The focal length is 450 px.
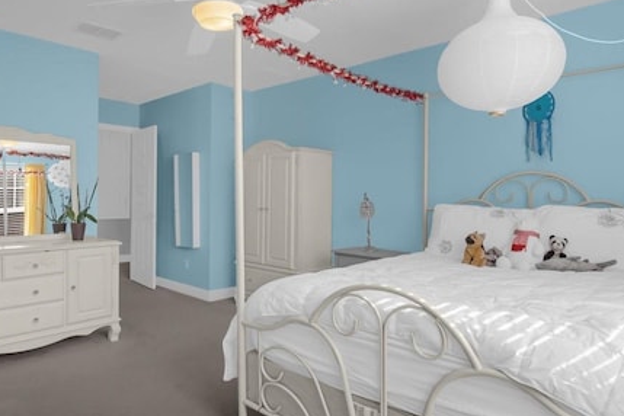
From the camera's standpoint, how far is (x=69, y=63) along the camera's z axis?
3.81 meters

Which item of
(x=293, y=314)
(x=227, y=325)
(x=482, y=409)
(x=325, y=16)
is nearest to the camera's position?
(x=482, y=409)

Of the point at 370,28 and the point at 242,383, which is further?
the point at 370,28

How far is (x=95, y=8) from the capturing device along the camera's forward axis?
300 centimetres

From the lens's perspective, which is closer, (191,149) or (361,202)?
(361,202)

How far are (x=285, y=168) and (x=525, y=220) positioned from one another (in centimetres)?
218

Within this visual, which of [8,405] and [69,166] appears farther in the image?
[69,166]

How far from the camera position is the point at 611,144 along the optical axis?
3.24m

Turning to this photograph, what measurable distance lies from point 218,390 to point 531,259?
2.09 m

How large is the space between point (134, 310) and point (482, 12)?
4.12 meters

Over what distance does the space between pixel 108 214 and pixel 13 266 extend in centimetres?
378

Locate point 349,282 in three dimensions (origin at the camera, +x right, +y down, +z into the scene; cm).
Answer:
(17, 35, 214)

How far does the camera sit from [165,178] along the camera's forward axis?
5824mm

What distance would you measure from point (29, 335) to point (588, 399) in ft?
11.3

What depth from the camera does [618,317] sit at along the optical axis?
1.67 m

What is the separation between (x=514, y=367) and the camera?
1.40 metres

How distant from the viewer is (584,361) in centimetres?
135

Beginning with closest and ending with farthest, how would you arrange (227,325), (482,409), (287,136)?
(482,409) < (227,325) < (287,136)

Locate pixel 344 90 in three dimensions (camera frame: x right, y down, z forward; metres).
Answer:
(0.31, -1.20, 4.67)

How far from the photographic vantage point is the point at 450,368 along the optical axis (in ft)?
5.08

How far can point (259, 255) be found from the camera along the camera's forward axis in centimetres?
473

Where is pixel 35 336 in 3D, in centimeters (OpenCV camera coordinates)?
(-209, 97, 323)

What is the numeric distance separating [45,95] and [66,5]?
105cm
